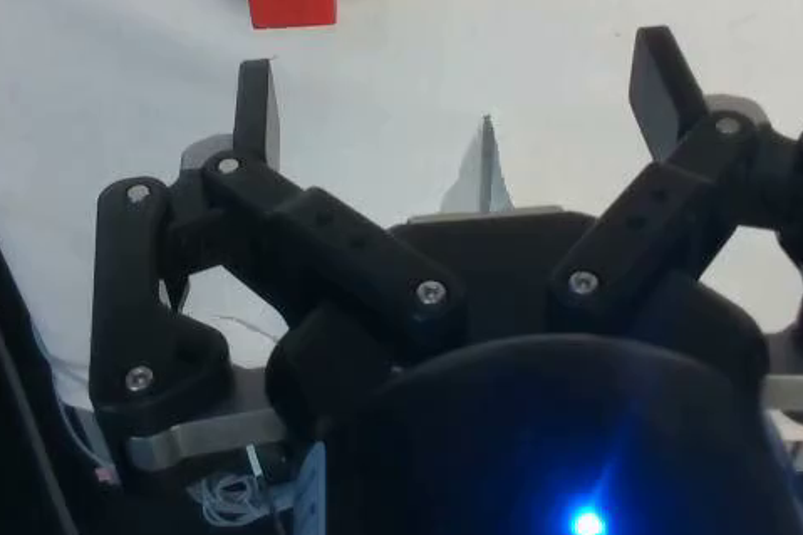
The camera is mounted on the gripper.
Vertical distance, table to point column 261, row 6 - 2 in
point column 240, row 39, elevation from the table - 0 in
